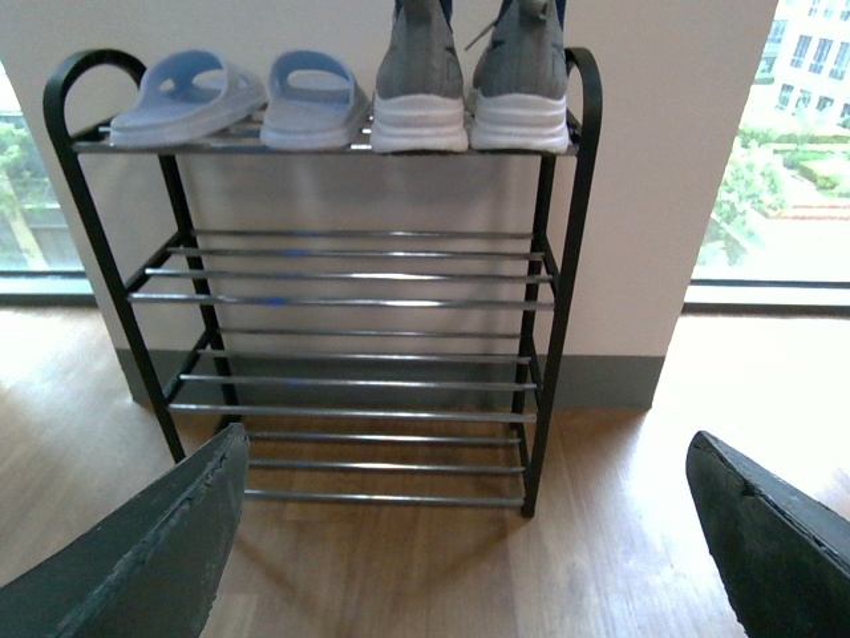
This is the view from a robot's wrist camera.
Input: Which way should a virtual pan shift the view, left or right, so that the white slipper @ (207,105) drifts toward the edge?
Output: right
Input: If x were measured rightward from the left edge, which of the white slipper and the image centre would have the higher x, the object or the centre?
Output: the centre
